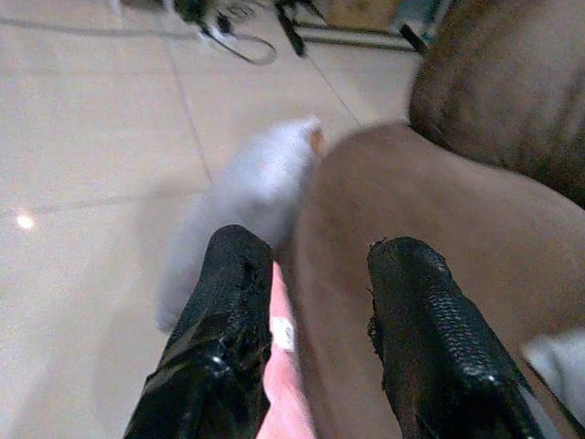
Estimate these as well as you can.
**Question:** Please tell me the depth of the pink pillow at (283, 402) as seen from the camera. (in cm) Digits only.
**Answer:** 33.5

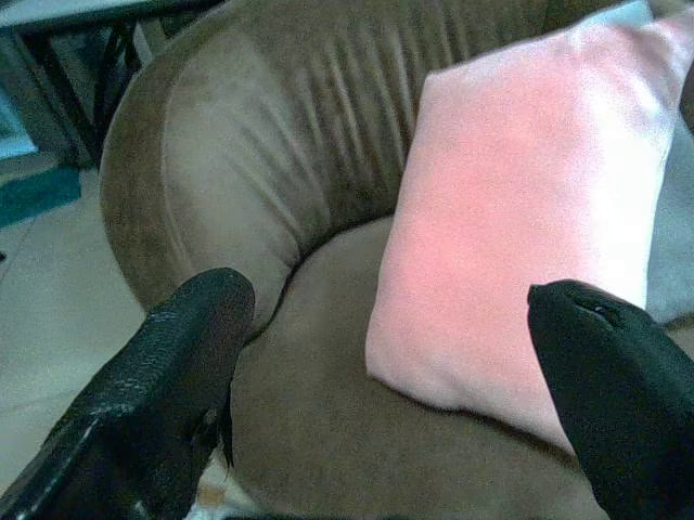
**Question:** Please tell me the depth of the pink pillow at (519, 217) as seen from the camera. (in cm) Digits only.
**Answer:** 39.7

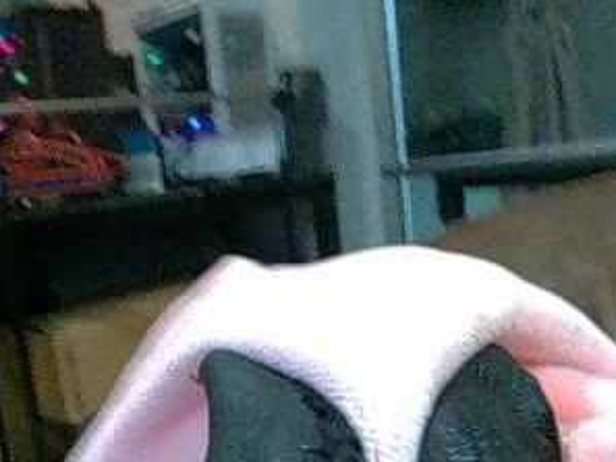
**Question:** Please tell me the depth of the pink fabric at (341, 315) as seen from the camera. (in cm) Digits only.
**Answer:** 8.8

